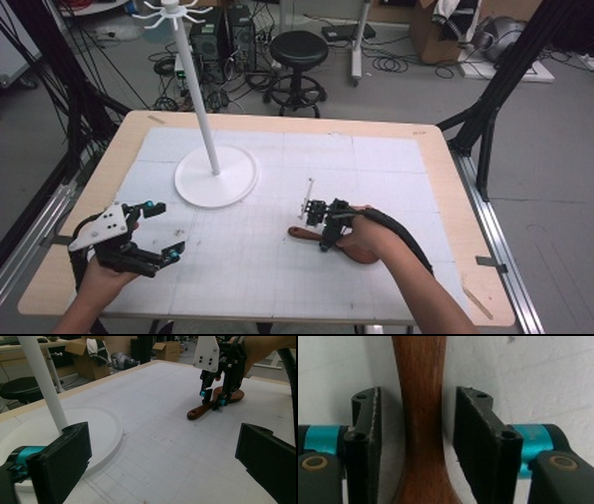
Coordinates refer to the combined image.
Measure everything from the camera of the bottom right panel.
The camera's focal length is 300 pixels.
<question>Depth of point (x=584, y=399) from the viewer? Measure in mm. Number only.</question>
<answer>114</answer>
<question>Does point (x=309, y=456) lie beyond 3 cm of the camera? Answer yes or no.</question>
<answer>Yes</answer>
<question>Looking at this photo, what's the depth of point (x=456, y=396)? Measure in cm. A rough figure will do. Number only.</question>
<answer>10</answer>
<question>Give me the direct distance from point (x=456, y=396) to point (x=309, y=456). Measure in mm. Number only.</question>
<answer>50</answer>
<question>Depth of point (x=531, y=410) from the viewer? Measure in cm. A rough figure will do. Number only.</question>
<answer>11</answer>
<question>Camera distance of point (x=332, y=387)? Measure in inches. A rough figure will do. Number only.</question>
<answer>4</answer>
